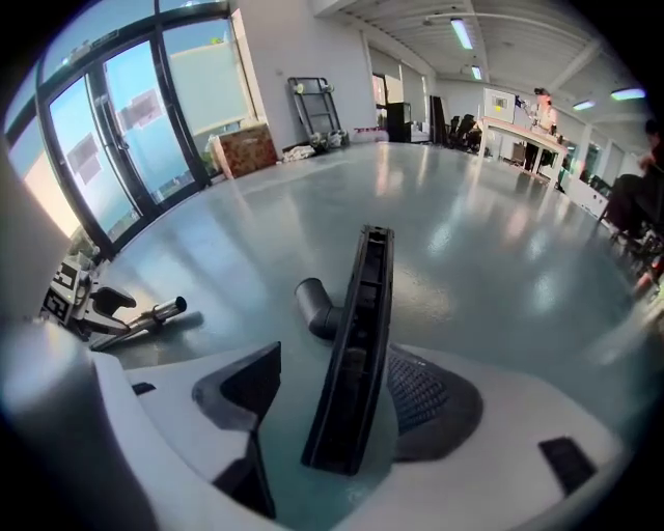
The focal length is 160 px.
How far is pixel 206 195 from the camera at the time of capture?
1.158 meters

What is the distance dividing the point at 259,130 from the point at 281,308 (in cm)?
213.7

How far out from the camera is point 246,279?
0.274 meters

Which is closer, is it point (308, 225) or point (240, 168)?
point (308, 225)

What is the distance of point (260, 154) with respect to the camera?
152.6 centimetres

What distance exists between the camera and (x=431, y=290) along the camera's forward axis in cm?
19.8

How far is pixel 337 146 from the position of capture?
1896 millimetres

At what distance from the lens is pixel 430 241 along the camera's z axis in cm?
27.0

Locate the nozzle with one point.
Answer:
(357, 341)

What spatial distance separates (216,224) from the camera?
0.521 meters

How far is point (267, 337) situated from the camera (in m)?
0.189

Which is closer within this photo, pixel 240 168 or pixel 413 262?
pixel 413 262

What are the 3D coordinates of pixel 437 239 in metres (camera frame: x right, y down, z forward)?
(0.207, -0.057, 0.271)

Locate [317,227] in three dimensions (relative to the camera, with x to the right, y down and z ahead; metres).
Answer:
(-0.030, -0.095, 0.360)

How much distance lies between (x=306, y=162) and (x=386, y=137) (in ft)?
8.827

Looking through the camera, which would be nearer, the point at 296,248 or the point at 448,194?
the point at 296,248

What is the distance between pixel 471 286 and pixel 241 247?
471 mm

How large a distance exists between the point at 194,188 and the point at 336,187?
2.126m
